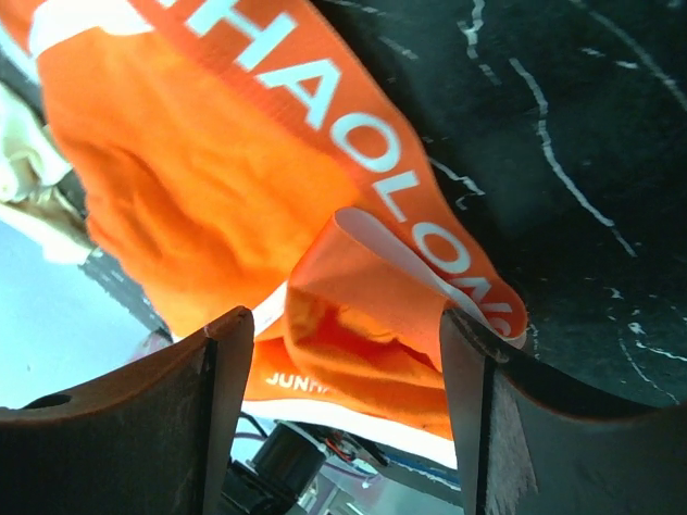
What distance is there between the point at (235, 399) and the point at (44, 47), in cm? about 11 cm
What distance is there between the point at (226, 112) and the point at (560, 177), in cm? about 9 cm
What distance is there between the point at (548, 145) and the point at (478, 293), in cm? about 5 cm
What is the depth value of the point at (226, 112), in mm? about 133 mm
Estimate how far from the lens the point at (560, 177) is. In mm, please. about 104 mm
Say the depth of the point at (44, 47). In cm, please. about 14 cm
